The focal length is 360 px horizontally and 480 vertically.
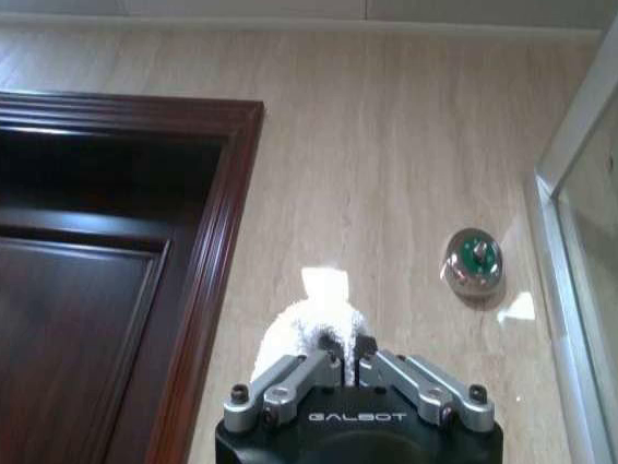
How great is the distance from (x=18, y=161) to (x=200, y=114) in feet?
1.43

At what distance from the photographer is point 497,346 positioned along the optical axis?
488 mm

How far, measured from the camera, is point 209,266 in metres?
0.57

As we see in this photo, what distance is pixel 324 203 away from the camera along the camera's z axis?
61.4 cm

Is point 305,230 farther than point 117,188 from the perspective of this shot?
No

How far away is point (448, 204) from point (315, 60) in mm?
373

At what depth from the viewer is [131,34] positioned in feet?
2.86

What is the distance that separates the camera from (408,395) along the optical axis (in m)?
0.13

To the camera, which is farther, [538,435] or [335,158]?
[335,158]

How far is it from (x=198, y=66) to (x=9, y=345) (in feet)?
1.82

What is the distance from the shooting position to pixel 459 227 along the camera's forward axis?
568 millimetres

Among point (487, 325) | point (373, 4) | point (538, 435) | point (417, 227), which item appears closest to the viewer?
point (538, 435)

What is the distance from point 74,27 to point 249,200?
2.196 feet

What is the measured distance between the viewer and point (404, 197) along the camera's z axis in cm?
60.3

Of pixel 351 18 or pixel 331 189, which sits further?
pixel 351 18

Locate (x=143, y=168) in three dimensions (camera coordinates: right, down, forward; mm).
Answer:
(-343, -99, 751)

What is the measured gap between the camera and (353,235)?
58.4 cm

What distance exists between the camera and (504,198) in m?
0.58

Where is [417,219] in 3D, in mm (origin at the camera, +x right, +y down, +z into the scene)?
(183, -15, 582)

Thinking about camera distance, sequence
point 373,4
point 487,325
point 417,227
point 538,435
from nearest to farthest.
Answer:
point 538,435
point 487,325
point 417,227
point 373,4

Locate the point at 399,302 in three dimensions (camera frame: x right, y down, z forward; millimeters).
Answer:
(138, 81, 531)

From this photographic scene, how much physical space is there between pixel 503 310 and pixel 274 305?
1.131 feet

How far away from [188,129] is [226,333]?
32.0cm
